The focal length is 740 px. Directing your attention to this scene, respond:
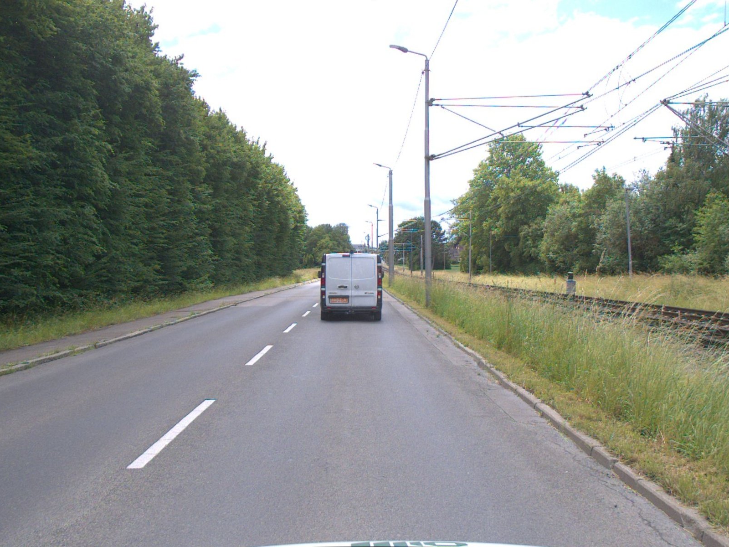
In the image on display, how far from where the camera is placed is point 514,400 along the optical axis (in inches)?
345

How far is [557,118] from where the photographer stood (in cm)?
2710

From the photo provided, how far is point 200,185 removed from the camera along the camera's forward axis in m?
42.9

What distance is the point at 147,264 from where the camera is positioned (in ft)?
114

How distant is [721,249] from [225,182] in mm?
33394

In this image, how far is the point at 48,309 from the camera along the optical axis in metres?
23.5

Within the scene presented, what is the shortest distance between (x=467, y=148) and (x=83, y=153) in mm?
13269

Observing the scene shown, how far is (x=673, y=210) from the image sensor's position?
59061 millimetres

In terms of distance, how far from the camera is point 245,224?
5943 cm

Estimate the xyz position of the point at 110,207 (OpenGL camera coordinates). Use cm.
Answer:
(-930, 231, -2701)

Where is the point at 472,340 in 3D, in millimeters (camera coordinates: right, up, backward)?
(2147, -1273, -14668)

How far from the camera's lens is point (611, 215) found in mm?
59949

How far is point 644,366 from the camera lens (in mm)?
7220

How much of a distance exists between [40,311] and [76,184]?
401 centimetres

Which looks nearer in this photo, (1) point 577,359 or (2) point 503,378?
(1) point 577,359

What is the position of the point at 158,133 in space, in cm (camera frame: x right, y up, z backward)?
(-937, 608, -3353)

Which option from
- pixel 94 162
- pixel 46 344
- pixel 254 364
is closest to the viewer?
pixel 254 364

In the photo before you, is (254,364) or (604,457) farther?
(254,364)

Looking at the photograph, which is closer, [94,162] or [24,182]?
[24,182]

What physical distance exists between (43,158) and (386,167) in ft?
126

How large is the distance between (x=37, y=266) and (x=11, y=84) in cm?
515

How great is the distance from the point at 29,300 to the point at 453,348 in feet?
39.1

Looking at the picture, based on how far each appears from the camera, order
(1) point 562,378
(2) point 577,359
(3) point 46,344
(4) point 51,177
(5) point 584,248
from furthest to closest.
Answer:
(5) point 584,248 → (4) point 51,177 → (3) point 46,344 → (1) point 562,378 → (2) point 577,359
